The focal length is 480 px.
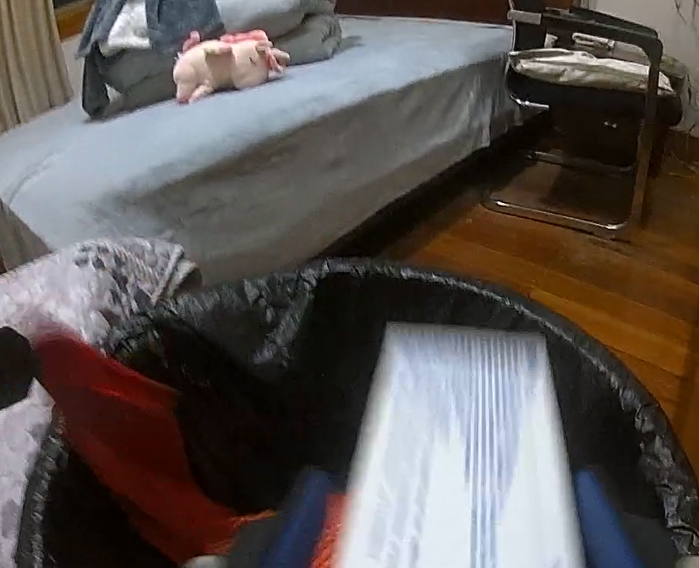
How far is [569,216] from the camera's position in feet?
4.359

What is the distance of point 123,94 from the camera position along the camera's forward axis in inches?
53.01

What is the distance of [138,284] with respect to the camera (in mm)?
481

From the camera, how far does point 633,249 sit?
118.7 centimetres

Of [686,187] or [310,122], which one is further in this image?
[686,187]

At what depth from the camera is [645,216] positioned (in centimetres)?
133.3

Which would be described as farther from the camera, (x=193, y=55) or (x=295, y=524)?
(x=193, y=55)

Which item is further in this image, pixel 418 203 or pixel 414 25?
pixel 414 25

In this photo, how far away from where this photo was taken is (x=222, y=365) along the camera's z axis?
0.976 feet

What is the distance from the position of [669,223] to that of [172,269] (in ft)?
4.799

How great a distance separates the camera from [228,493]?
0.293 meters

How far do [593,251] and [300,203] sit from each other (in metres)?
0.806

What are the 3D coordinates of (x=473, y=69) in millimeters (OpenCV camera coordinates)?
(341, -668, 1314)

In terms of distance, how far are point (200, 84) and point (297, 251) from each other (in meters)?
0.568

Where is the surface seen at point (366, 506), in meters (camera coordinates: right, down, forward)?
(0.002, 0.042, 0.084)

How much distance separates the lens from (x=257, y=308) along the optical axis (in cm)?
30.8

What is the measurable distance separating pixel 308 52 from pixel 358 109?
17.60 inches
